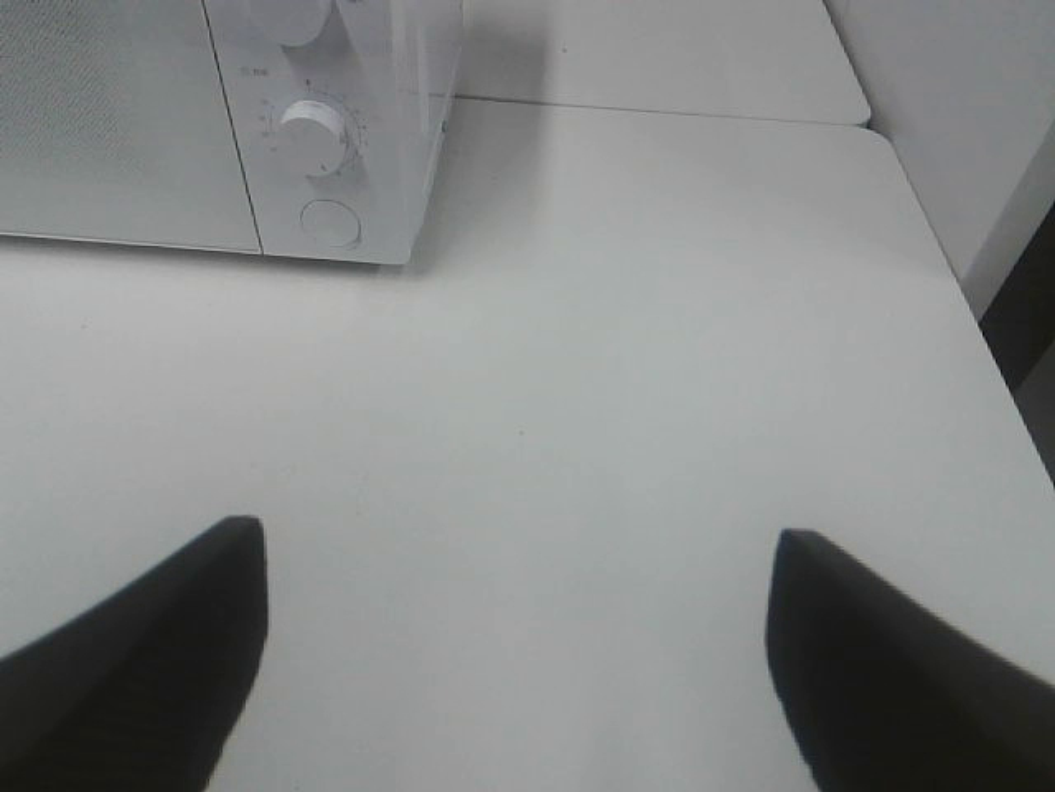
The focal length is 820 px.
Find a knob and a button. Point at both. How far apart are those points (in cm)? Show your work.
Knob: pixel (314, 132), depth ≈ 43.7 cm
Button: pixel (332, 223), depth ≈ 49.7 cm
Gap in the image plane ≈ 3.8 cm
Depth gap = 49.7 - 43.7 = 6.0 cm
Straight-line distance = sqrt(gap in the image plane^2 + depth gap^2) = sqrt(3.8^2 + 6.0^2) = 7.1 cm
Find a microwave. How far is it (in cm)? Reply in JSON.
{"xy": [266, 127], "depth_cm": 45.4}
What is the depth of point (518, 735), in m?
0.333
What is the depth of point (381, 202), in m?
0.486
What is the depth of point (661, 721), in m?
0.340
